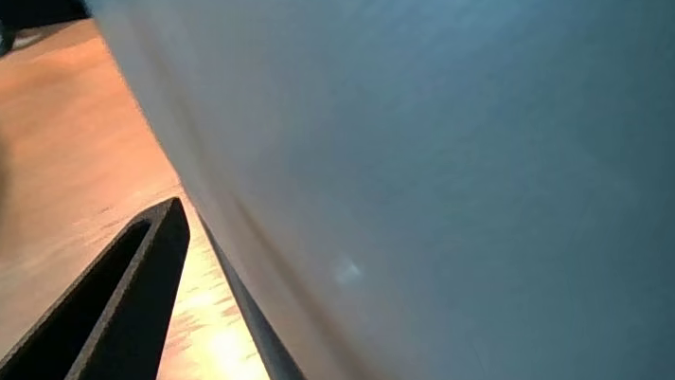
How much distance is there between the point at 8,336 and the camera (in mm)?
1095

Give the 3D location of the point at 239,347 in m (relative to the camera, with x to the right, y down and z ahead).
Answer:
(-0.153, 0.256, 0.987)

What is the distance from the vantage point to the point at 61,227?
1.327 metres

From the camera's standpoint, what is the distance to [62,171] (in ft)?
4.933

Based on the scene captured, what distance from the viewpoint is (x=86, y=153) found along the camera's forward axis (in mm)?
1551

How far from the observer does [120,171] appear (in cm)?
145.9

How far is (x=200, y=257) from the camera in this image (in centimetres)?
117.2

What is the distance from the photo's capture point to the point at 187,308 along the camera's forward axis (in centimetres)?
108.1

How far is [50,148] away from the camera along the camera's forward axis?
62.74 inches

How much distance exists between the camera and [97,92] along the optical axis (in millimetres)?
1805
